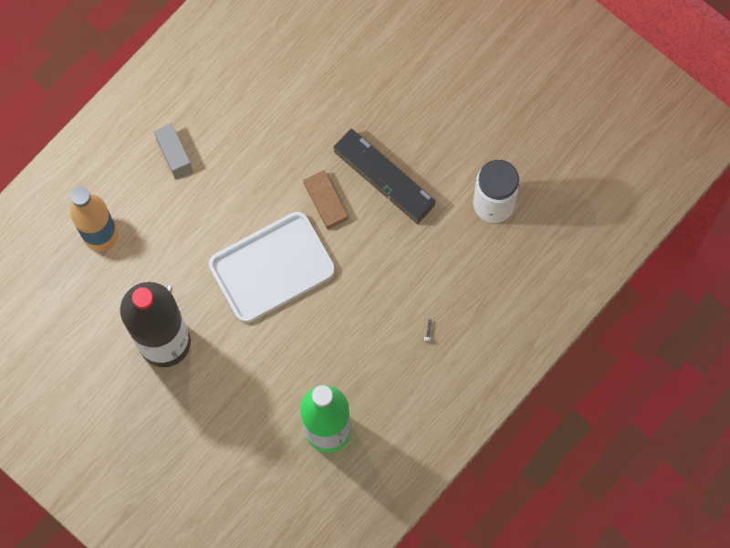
How far back from the lens is the jar located at (496,191) (cm)? Roughly is fine. Number only.
Answer: 320
How far back from the lens is the tray located at (271,267) (cm)? Roughly is fine. Number only.
Answer: 332
How far back from the lens is the bottle located at (92,220) (cm)? Roughly is fine. Number only.
Answer: 318
How far back from the lens is the box located at (384,176) (cm)? Roughly is fine. Number only.
Answer: 333
